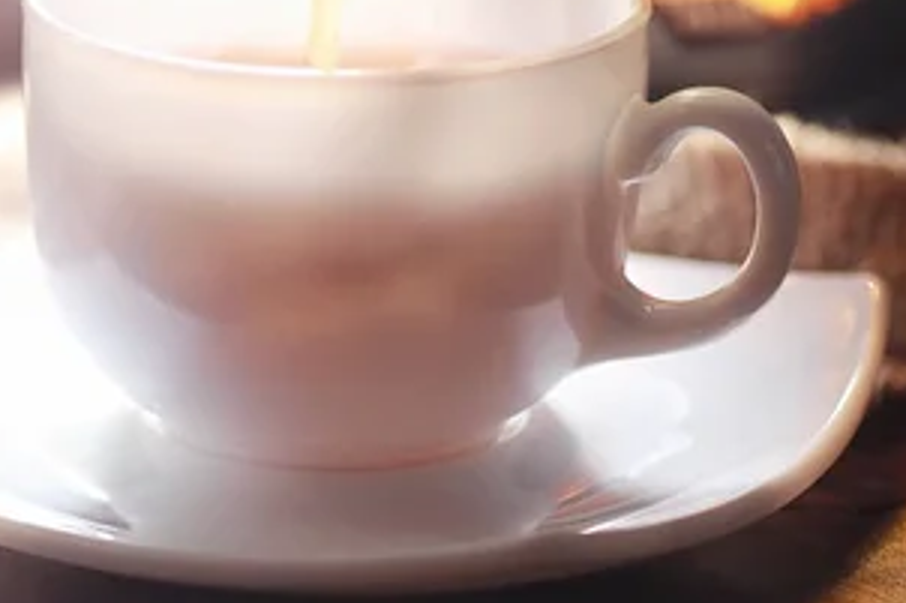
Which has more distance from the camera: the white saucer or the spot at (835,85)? Farther: the spot at (835,85)
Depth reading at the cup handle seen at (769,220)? It's 45.2 centimeters away.
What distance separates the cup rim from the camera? The camera is 43.1 centimeters from the cup rim.
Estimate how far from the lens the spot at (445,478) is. I'd say 45.6 centimeters.
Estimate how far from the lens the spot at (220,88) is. 43.2 centimeters from the camera.
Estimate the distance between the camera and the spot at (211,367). I'd say 44.6 centimeters.
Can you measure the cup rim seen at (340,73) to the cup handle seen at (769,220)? Straight line: 6.6 centimeters.
